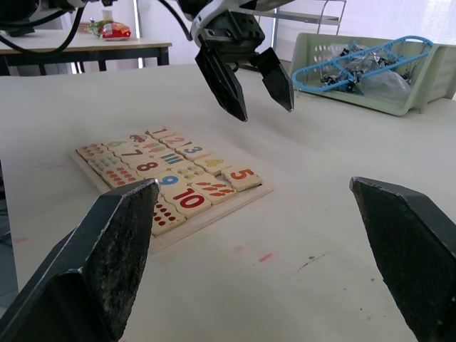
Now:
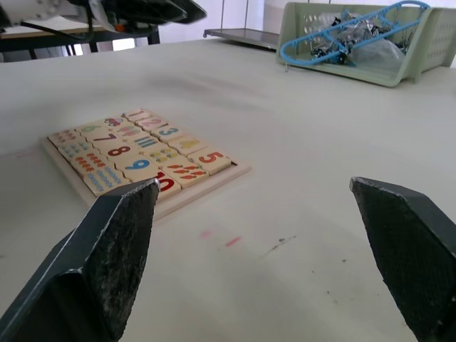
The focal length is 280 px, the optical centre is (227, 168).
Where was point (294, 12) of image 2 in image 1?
[306, 42]
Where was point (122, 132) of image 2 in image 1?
[148, 149]
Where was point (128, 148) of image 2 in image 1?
[156, 164]
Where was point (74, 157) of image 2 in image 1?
[104, 170]
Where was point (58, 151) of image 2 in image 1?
[88, 164]
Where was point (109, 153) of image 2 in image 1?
[138, 168]
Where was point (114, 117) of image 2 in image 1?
[138, 133]
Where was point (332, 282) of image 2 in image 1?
[365, 298]
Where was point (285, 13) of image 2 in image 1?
[297, 42]
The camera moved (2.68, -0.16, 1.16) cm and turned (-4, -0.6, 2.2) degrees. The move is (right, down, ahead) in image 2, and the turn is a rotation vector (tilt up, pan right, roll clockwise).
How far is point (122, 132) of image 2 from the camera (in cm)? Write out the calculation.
Match in image 1: (148, 149)
Lens distortion: small
Corrected for the turn = (148, 149) rotated by (4, 0.6, -2.2) degrees = (150, 132)
Parallax in x = 150 − 122 = 28 px
Pixels from centre = 150 − 227 = -77 px
Depth = (focal length × move right − pixels from centre × move ahead) / parallax = (280 × 2.68 − (-77) × 1.16) / 28 = (750.4 − (-89.32)) / 28 = 839.72 / 28 = 30.0 cm
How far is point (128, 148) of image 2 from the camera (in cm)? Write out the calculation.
Match in image 1: (156, 164)
Lens distortion: small
Corrected for the turn = (156, 164) rotated by (4, 0.6, -2.2) degrees = (158, 147)
Parallax in x = 158 − 128 = 30 px
Pixels from centre = 158 − 227 = -69 px
Depth = (focal length × move right − pixels from centre × move ahead) / parallax = (280 × 2.68 − (-69) × 1.16) / 30 = (750.4 − (-80.04)) / 30 = 830.44 / 30 = 27.7 cm
